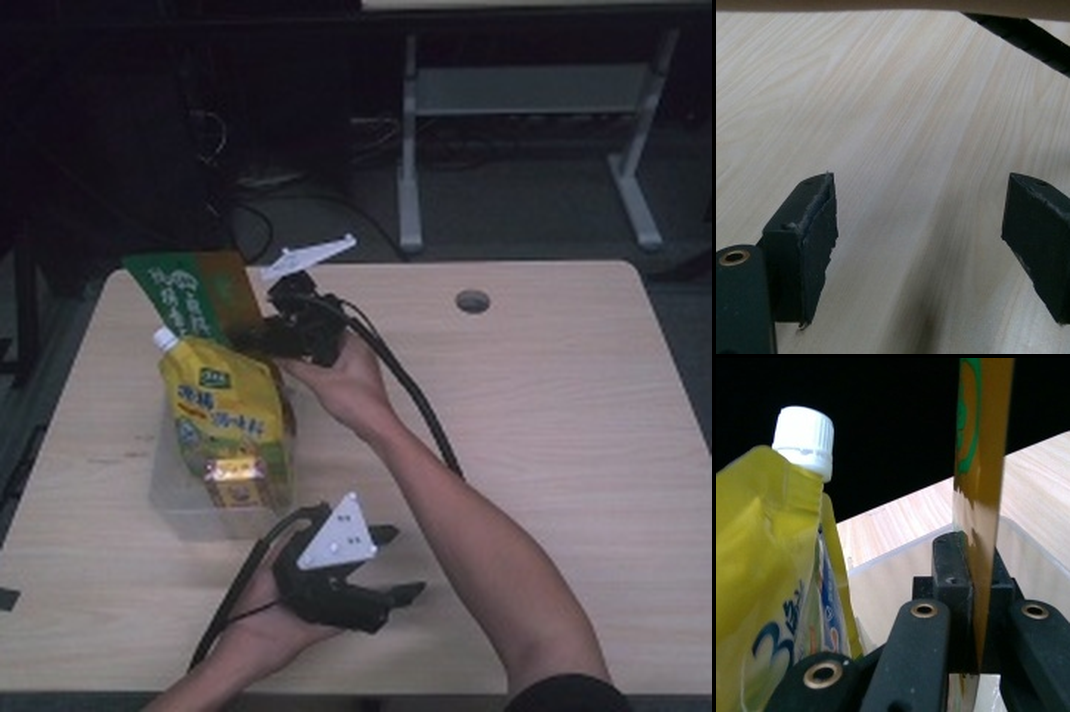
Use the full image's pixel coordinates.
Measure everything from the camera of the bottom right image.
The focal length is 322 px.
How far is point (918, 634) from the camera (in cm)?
6.3
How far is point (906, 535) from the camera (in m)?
0.349
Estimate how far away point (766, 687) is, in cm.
7.7
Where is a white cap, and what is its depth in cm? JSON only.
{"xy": [803, 438], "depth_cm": 10.7}
